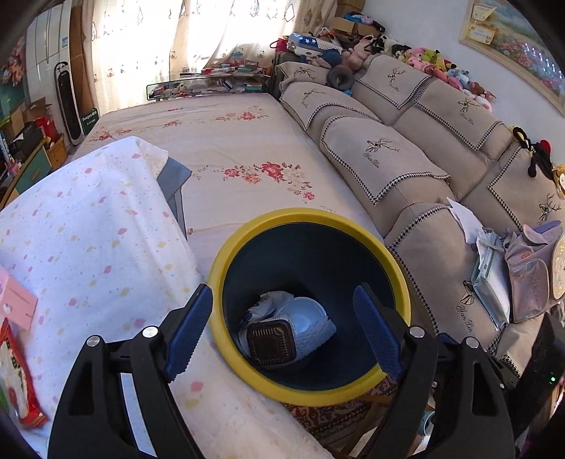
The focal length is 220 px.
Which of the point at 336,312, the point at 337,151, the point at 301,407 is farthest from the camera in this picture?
the point at 337,151

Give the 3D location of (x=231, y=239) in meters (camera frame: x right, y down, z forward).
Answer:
(-0.056, 0.007, 0.242)

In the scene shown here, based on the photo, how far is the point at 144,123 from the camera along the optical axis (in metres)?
1.321

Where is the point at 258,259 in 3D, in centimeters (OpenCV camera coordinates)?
(-3.1, 3.8, 30.0)

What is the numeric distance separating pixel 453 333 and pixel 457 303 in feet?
0.391

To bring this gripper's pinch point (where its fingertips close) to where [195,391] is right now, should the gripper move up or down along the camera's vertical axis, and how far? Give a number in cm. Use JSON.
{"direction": "down", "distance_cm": 7.3}

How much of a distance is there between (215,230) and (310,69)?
1.677 metres

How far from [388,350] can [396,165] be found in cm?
98.2

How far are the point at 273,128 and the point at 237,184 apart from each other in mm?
693

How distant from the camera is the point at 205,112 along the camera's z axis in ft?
4.962

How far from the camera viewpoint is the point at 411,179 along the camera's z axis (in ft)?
2.673

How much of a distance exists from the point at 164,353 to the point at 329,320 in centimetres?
37.8

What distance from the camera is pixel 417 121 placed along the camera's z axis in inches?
44.60

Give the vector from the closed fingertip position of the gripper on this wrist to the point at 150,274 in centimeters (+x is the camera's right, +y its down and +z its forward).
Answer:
(-10.7, 0.0, 2.4)

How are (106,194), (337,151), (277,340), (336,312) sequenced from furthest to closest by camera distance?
1. (337,151)
2. (336,312)
3. (277,340)
4. (106,194)

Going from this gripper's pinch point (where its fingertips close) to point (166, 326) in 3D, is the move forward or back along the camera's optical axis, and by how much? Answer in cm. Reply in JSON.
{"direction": "back", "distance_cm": 5.4}

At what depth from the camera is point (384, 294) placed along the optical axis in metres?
0.263

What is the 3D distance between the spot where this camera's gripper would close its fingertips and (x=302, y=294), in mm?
320

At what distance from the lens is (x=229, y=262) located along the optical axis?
229 millimetres

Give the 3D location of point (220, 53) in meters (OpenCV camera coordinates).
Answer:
(-0.674, -2.032, 1.767)

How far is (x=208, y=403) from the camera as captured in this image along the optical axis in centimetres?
10.7

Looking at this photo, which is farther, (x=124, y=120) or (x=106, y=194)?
(x=124, y=120)

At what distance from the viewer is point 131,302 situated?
0.439ft

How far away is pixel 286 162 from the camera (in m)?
1.198

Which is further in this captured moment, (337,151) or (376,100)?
(376,100)

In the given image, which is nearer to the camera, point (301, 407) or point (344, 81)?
point (301, 407)

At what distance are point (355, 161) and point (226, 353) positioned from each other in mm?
1042
